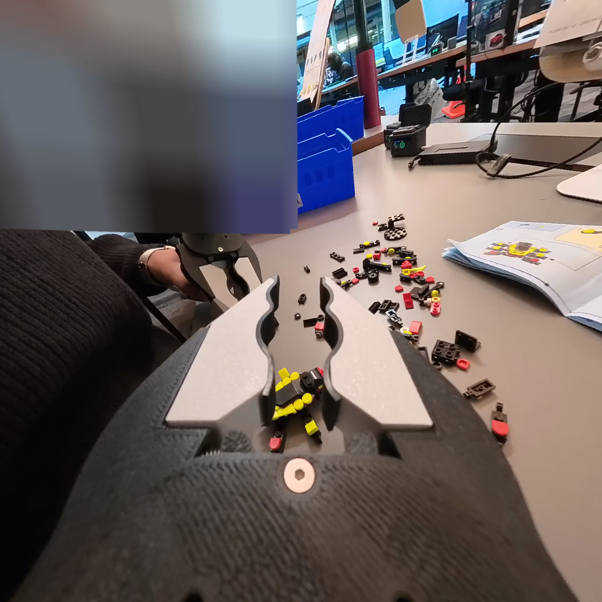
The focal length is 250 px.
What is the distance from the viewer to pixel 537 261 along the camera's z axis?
0.23 m

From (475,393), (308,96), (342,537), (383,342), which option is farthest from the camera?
(308,96)

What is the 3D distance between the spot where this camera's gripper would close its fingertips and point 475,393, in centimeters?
14.9

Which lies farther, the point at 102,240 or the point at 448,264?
the point at 102,240

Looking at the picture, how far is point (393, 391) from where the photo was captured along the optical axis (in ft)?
0.23

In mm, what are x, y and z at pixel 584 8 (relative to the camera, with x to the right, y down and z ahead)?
(274, -283, 244)

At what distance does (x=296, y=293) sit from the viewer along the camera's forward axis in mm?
341

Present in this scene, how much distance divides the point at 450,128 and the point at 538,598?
2.964ft

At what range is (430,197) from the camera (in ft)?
1.41

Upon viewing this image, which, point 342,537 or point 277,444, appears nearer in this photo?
point 342,537

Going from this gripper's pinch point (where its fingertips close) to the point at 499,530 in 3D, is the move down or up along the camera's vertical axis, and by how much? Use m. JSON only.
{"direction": "down", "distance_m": 0.056}

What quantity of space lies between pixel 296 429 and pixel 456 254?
0.25 metres

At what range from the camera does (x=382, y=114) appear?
328.3 centimetres

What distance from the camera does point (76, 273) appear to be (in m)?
0.23

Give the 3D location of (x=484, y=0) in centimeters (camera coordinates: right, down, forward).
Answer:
(105.4, -172.7, 145.3)

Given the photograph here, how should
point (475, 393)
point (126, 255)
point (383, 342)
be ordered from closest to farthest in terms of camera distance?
point (383, 342) → point (475, 393) → point (126, 255)

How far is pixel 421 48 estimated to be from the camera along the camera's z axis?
2.46 metres

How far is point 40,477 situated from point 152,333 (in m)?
0.18

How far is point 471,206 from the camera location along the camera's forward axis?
1.212 feet

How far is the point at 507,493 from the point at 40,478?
24.7 centimetres

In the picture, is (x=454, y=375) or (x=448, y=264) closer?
(x=454, y=375)

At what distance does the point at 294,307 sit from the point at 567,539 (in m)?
0.26

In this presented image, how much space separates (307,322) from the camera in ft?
0.95

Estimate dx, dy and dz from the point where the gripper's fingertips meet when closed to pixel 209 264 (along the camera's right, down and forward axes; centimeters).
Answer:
(-10.4, -2.7, 13.5)

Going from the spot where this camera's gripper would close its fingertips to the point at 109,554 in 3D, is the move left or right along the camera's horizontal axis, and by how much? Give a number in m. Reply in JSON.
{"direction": "left", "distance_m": 0.031}

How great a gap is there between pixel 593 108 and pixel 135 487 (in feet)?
11.05

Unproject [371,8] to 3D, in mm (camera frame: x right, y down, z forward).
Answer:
(1332, -5527, 4780)
